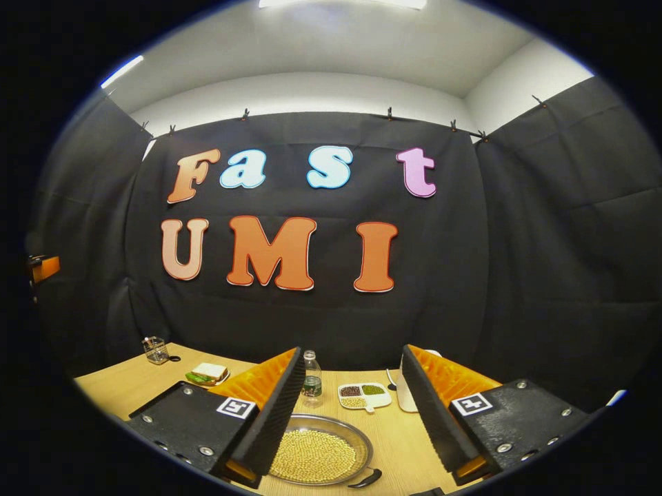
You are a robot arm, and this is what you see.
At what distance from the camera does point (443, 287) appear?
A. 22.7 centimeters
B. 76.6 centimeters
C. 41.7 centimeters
B. 76.6 centimeters
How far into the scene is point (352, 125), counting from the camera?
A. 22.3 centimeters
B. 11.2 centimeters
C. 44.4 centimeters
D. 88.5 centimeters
D. 88.5 centimeters
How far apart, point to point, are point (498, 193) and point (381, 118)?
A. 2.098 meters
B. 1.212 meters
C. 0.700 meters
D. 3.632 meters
C. 0.700 meters
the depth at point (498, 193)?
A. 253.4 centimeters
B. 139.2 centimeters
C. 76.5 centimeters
C. 76.5 centimeters
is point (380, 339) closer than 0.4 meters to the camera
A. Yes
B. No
B. No
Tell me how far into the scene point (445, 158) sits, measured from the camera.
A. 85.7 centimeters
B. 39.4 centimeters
A. 85.7 centimeters
